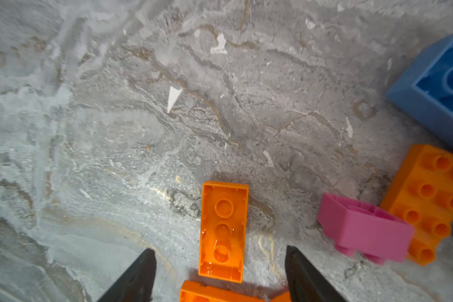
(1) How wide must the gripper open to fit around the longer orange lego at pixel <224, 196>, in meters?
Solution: 0.032 m
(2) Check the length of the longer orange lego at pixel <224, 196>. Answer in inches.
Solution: 2.6 in
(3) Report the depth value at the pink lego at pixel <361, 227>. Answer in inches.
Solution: 3.7 in
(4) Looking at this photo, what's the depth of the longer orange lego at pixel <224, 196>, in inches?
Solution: 4.9 in
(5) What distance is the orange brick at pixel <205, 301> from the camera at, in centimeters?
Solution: 13.6 cm
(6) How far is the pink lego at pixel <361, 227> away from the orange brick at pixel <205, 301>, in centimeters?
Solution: 11.8 cm
